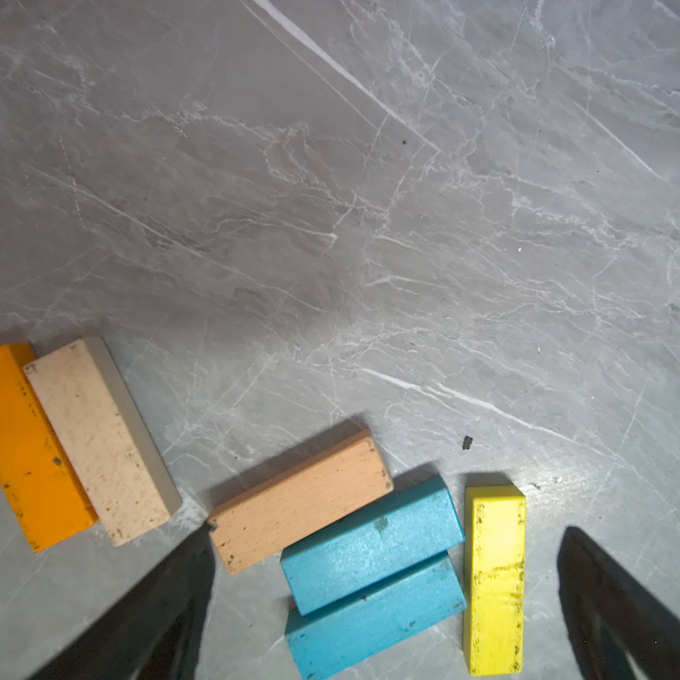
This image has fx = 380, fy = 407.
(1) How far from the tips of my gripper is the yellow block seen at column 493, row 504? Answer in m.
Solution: 0.119 m
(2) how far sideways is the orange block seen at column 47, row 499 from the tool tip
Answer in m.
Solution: Left: 0.156 m
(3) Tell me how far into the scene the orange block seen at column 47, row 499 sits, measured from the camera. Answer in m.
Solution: 0.174 m
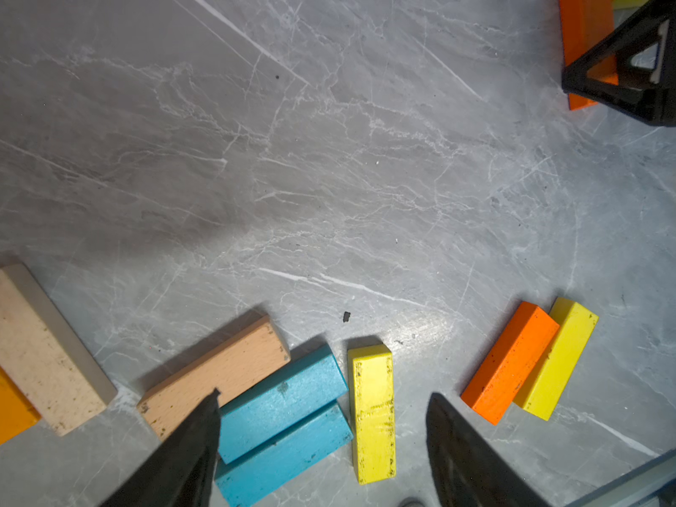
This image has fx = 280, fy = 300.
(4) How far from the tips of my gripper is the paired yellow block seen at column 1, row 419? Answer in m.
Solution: 0.188 m
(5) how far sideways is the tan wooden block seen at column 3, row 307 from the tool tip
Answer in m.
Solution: Left: 0.168 m
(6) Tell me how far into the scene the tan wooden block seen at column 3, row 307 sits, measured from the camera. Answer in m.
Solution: 0.147 m
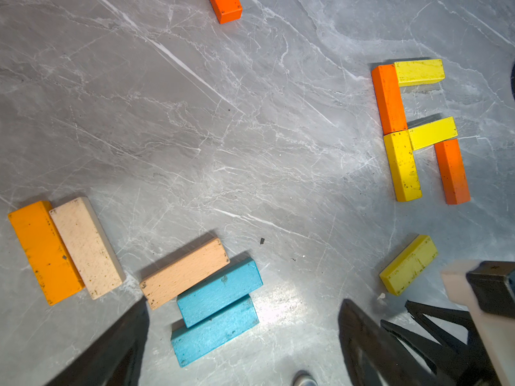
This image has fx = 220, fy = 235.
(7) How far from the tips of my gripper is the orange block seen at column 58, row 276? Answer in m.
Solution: 0.202 m
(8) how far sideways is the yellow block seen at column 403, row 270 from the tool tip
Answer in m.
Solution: Right: 0.211 m
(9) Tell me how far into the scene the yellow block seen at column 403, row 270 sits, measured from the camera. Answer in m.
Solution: 0.288 m
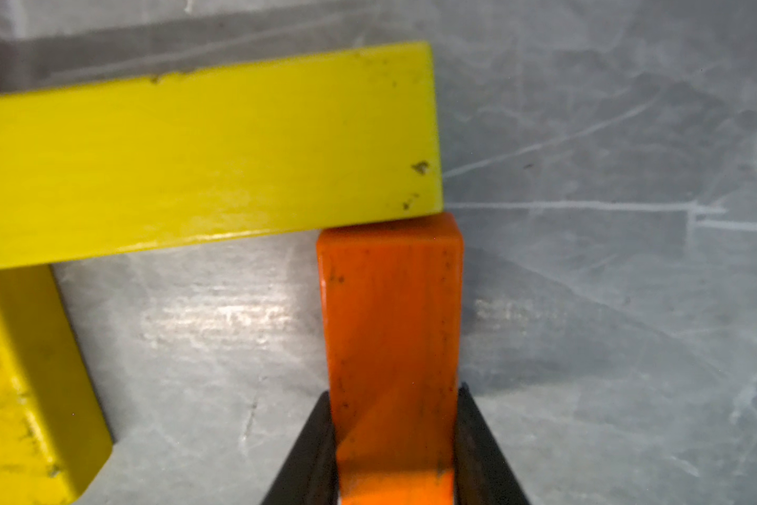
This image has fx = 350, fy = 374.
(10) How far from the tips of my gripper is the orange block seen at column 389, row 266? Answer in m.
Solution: 0.047 m
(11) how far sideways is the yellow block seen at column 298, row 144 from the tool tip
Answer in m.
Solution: Left: 0.019 m
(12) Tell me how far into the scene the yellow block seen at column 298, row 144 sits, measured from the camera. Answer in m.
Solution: 0.065 m
